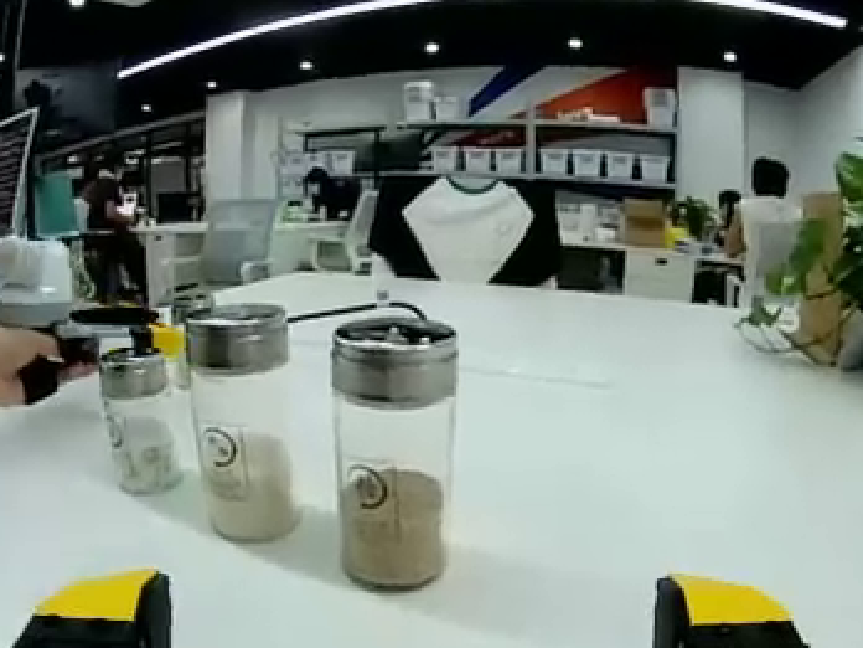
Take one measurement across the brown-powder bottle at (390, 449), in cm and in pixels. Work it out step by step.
Actual size ≈ 4.9 cm
Endpoints: (336, 449), (452, 449)
Apparent size = 452 − 336 = 116 px
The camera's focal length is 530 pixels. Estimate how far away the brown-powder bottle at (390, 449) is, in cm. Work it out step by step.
Distance = focal length × actual size / apparent size = 530 × 4.9 / 116 = 22.4 cm
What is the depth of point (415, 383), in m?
0.202
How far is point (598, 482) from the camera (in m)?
0.330
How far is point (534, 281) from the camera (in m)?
1.204
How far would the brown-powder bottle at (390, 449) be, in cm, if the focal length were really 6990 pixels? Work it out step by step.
Distance = focal length × actual size / apparent size = 6990 × 4.9 / 116 = 295.3 cm
